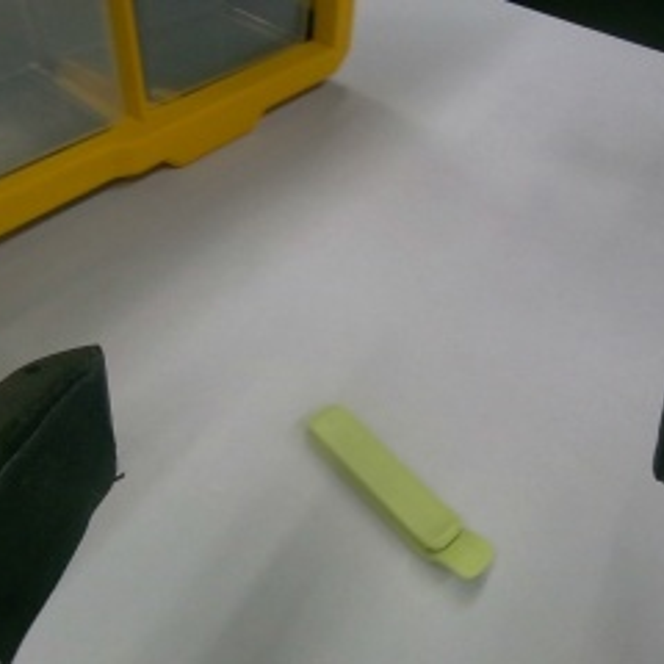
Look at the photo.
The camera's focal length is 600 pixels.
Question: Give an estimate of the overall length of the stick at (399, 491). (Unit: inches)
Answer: 2.7 in

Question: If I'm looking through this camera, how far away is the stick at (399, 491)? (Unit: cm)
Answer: 17.5 cm

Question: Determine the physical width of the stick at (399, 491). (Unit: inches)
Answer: 0.6 in

